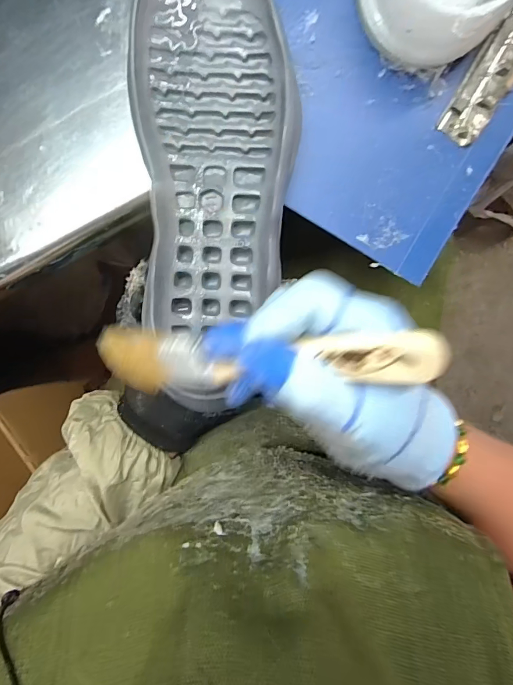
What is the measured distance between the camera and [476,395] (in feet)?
3.66

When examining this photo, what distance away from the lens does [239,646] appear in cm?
14.6

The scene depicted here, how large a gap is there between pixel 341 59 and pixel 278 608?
34.0cm

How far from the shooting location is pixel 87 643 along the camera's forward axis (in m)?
0.17

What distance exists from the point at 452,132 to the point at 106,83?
0.26 metres

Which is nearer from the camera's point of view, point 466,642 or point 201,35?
point 466,642

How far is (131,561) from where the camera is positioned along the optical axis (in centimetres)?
19.2

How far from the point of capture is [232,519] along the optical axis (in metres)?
0.21

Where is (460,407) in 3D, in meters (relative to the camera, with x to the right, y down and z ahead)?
(0.578, 0.184, 1.136)

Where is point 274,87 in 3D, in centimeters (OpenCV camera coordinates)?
(1.3, -17.6, 27.6)

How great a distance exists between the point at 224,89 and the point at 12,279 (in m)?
0.22

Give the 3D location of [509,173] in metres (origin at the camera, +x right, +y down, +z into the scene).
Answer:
(0.458, -0.306, 0.727)

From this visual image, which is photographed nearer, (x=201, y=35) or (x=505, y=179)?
(x=201, y=35)

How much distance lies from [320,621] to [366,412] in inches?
3.28

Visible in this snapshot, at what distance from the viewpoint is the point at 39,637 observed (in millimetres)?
174

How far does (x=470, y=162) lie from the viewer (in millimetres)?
312

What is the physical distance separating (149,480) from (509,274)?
1067 mm

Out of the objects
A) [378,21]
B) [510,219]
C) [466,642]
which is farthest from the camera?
[510,219]

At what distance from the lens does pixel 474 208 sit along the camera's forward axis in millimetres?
810

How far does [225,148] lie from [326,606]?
0.916 feet

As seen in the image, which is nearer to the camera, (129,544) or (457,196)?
(129,544)

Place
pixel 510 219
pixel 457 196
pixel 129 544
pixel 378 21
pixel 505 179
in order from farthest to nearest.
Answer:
pixel 510 219, pixel 505 179, pixel 457 196, pixel 378 21, pixel 129 544

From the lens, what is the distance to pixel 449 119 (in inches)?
11.80
